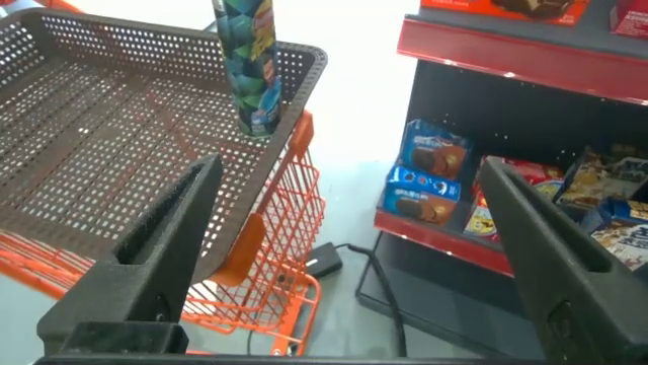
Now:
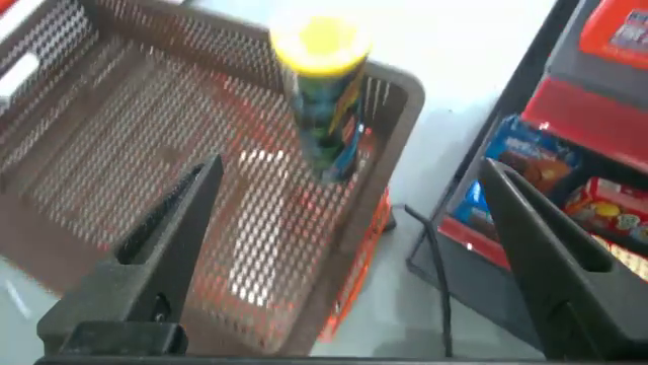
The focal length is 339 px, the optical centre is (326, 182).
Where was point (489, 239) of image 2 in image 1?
[417, 223]
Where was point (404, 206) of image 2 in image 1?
[347, 244]
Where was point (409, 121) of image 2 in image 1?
[319, 69]
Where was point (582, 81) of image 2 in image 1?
[429, 19]
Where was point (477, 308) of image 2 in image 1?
[431, 328]
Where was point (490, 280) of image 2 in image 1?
[437, 298]
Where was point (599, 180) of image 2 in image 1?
[488, 157]
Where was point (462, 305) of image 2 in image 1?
[417, 330]
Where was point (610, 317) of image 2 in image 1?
on the gripper
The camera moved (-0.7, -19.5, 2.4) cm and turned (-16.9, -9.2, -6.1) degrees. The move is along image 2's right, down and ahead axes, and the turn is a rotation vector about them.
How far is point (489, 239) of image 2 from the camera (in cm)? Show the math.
Match in image 1: (417, 223)
Lens distortion: small
Corrected for the turn = (417, 223) rotated by (16.9, 9.2, 6.1) degrees = (479, 135)
Shift in y = 135 - 239 = -104 px
Pixels from centre = 135 - 182 = -47 px
Depth = (focal length × move down - pixels from centre × move ahead) / shift = (339 × (-19.5) - (-47) × 2.4) / (-104) = (-6610.5 - (-112.8)) / (-104) = -6497.7 / (-104) = 62.5 cm
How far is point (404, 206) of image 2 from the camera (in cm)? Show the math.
Match in image 1: (347, 244)
Lens distortion: small
Corrected for the turn = (347, 244) rotated by (16.9, 9.2, 6.1) degrees = (401, 148)
Shift in y = 148 - 206 = -58 px
Pixels from centre = 148 - 182 = -34 px
Depth = (focal length × move down - pixels from centre × move ahead) / shift = (339 × (-19.5) - (-34) × 2.4) / (-58) = (-6610.5 - (-81.6)) / (-58) = -6528.9 / (-58) = 112.6 cm
